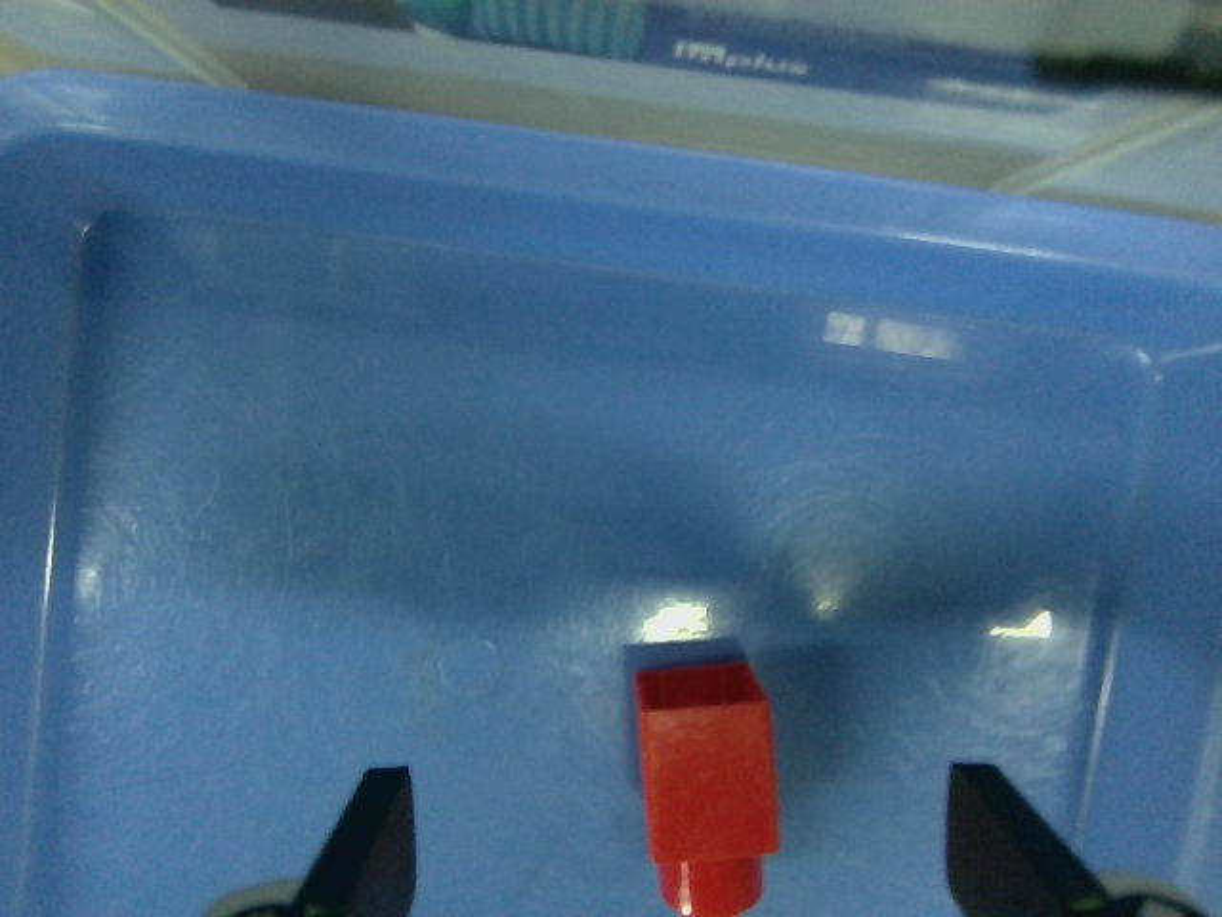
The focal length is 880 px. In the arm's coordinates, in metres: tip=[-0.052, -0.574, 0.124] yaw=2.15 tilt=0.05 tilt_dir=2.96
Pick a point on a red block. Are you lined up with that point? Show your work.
Red block: at (707, 717)
Going straight down, the gripper lands at: (656, 673)
Gap right in the image ~ 0.011 m
Gap up in the image ~ -0.006 m
Image right, in the arm's axes = (cos(yaw), sin(yaw)) = (cos(2.15), sin(2.15)) = (-0.547, 0.837)
Image up, in the arm's axes = (-sin(yaw), cos(yaw)) = (-0.837, -0.547)
Move = gap right * image right + gap up * image up = 0.011 * (-0.547, 0.837) + (-0.006) * (-0.837, -0.547) = (-0.001, 0.012) m
Goal = tip + move = (-0.052, -0.574) + (-0.001, 0.012) = (-0.053, -0.562) m
Length of the move = sqrt((-0.001)**2 + 0.012**2) = 0.012 m
Lined up (within 0.02 m)? 0.012 < 0.02, so yes
